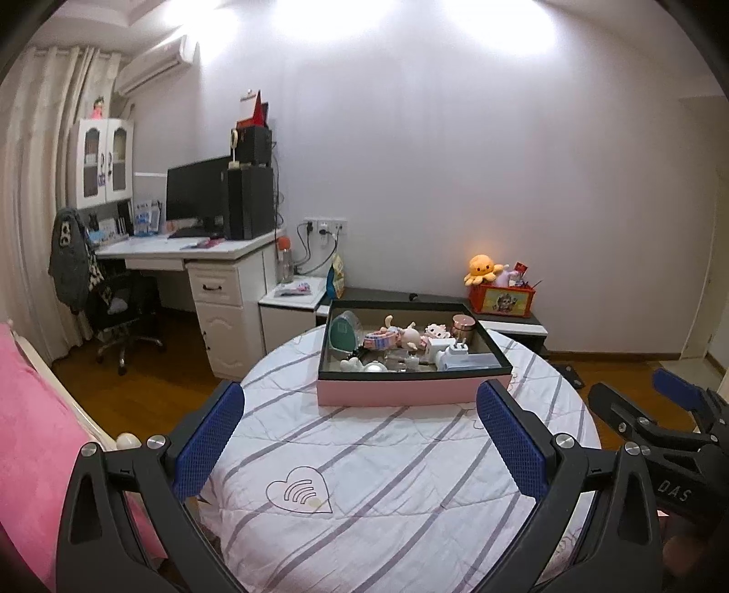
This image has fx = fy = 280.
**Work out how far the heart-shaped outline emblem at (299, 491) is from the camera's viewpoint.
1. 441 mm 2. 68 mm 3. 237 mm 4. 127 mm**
3. 237 mm

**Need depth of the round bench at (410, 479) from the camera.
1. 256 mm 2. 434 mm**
1. 256 mm

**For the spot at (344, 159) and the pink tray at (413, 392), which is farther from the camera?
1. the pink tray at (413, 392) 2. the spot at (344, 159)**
2. the spot at (344, 159)

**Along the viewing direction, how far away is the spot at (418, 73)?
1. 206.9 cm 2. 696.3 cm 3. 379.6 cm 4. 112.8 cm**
4. 112.8 cm

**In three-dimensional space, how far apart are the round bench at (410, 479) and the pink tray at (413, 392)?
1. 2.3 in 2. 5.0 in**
2. 5.0 in

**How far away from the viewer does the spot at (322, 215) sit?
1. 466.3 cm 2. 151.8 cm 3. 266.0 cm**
2. 151.8 cm

